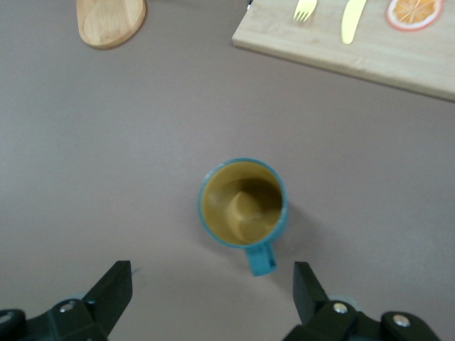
In meters, how far is the cup from the fingertips along x, y and z, given camera axes x right, y up, z backward? Positive values mean it lies in that axis's positive direction from the fingertips.
(0.027, 0.024, -0.182)
With x right, y up, z backward as the camera axes, give the position of the small handle relative to the gripper's fingertips in meters.
(0.037, -0.010, -0.079)
